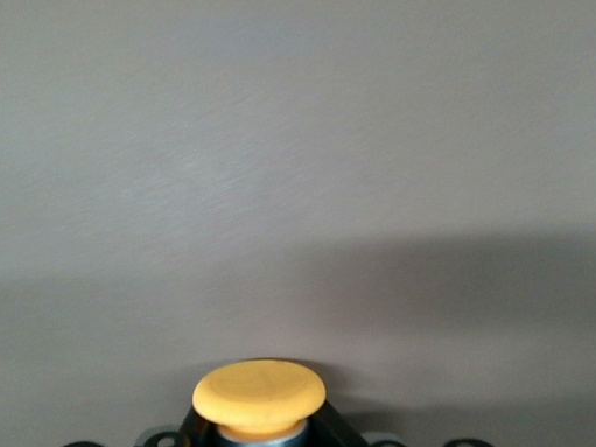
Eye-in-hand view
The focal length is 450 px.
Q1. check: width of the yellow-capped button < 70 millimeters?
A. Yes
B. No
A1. A. Yes

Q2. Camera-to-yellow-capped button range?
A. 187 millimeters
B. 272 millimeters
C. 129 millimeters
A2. C. 129 millimeters

